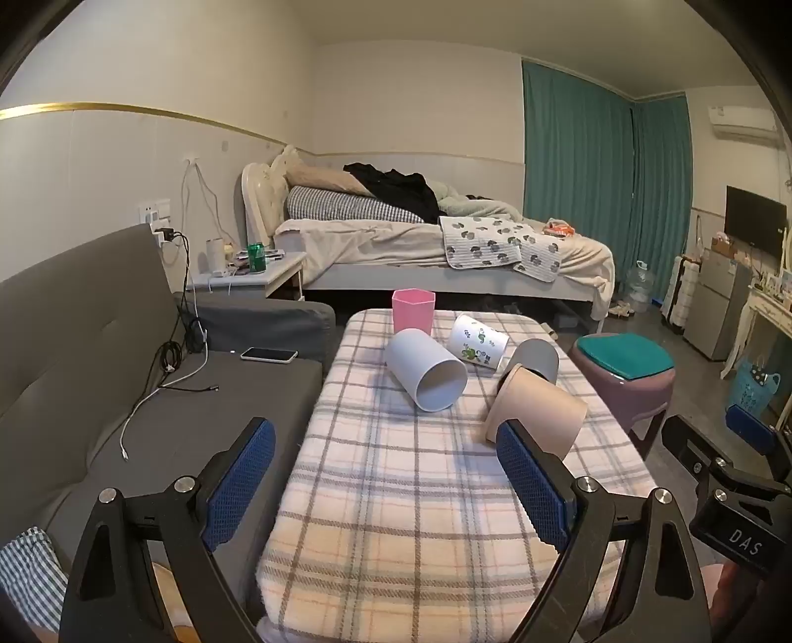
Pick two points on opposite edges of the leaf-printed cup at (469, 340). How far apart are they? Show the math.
Real size ~ 8.4 cm
Endpoints: (450, 331), (503, 356)
Size in pixels = sqrt((503 - 450)**2 + (356 - 331)**2) = 59 px
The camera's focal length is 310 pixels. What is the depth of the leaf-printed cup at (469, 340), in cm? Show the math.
Depth = focal length * real size / size in pixels = 310 * 8.4 / 59 = 44.1 cm
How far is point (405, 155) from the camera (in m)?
2.51
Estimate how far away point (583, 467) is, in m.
0.25
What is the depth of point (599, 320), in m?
1.54
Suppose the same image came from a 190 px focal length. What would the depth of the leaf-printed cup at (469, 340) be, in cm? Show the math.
Depth = focal length * real size / size in pixels = 190 * 8.4 / 59 = 27.1 cm
